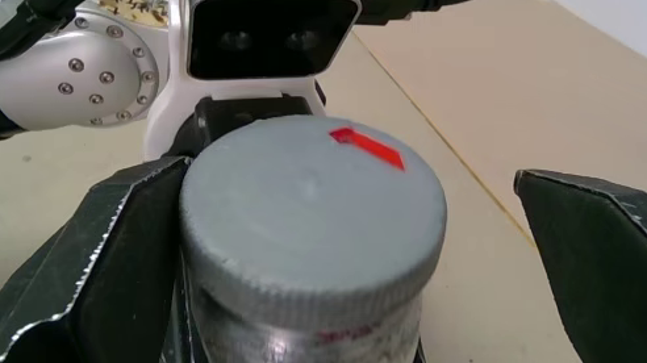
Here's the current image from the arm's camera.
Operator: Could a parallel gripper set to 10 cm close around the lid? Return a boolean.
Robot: True
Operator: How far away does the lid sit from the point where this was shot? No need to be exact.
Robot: Roughly 9 cm.
